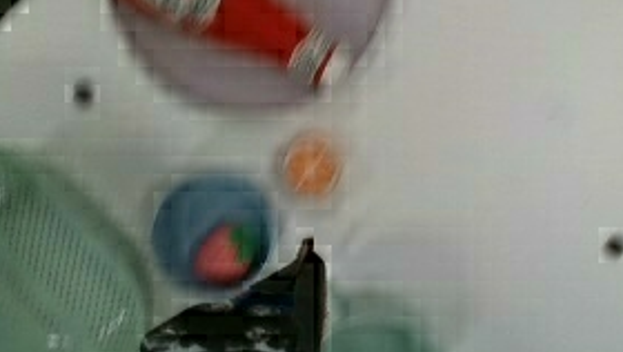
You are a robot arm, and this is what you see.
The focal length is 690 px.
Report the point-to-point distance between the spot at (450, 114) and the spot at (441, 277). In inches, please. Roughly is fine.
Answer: 4 in
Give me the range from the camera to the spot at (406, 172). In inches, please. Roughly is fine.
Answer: 19 in
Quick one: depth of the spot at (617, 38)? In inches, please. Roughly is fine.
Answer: 18 in
